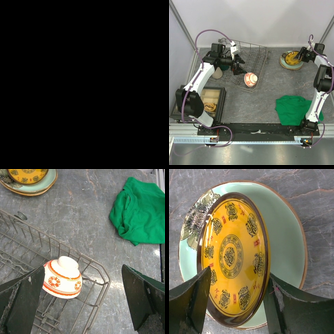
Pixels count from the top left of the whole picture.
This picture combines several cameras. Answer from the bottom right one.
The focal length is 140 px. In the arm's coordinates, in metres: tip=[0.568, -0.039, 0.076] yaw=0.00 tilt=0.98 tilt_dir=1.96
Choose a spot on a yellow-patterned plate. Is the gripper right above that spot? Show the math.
Yellow-patterned plate: at (234, 255)
Where the gripper would land: (241, 269)
Error right in the image ≈ -0.013 m
Error up in the image ≈ 0.017 m
Image right, in the arm's axes = (cos(yaw), sin(yaw)) = (cos(0.00), sin(0.00)) = (1.000, 0.000)
Image up, in the arm's axes = (-sin(yaw), cos(yaw)) = (0.000, 1.000)
Move = error right × image right + error up × image up = -0.013 × (1.000, 0.000) + 0.017 × (0.000, 1.000) = (-0.013, 0.017) m
Target = tip + move = (0.568, -0.039) + (-0.013, 0.017) = (0.555, -0.022) m
Distance to move = √((-0.013)² + 0.017²) = 0.021 m
Lined up (within 0.02 m)? 0.021 ≥ 0.02, so no
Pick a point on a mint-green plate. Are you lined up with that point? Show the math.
Mint-green plate: at (285, 245)
Where the gripper would land: (241, 269)
Error right in the image ≈ 0.049 m
Error up in the image ≈ 0.028 m
Image right, in the arm's axes = (cos(yaw), sin(yaw)) = (cos(0.00), sin(0.00)) = (1.000, 0.000)
Image up, in the arm's axes = (-sin(yaw), cos(yaw)) = (0.000, 1.000)
Move = error right × image right + error up × image up = 0.049 × (1.000, 0.000) + 0.028 × (0.000, 1.000) = (0.049, 0.028) m
Target = tip + move = (0.568, -0.039) + (0.049, 0.028) = (0.617, -0.011) m
Distance to move = √(0.049² + 0.028²) = 0.056 m
Lined up (within 0.02 m)? 0.056 ≥ 0.02, so no
